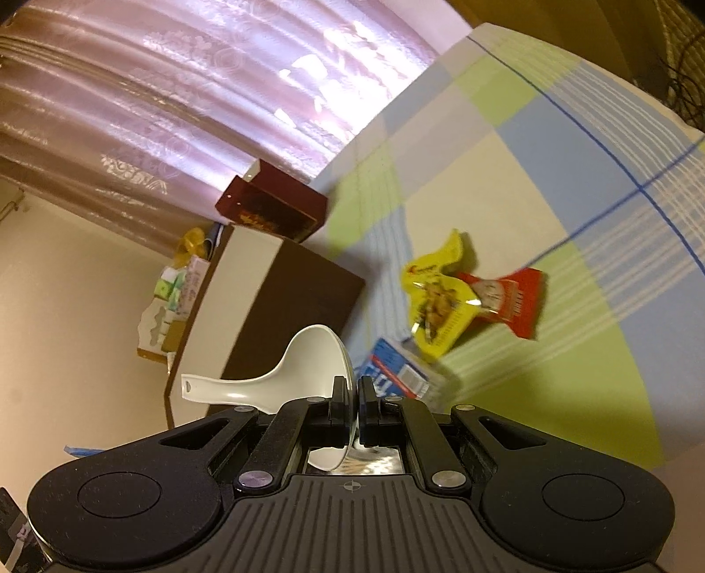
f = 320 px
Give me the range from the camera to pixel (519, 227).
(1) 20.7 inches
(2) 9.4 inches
(2) 9.4 inches
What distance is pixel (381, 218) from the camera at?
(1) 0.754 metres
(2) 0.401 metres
(2) 0.401 metres
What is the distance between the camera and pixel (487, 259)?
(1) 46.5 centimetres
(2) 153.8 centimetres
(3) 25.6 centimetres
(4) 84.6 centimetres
(3) 25.6 centimetres
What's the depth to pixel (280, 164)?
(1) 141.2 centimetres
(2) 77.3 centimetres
(1) 141.2 centimetres
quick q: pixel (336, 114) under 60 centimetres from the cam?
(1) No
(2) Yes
(1) No
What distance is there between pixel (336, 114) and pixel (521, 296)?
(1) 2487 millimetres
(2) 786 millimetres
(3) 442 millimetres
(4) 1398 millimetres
(4) 1398 millimetres
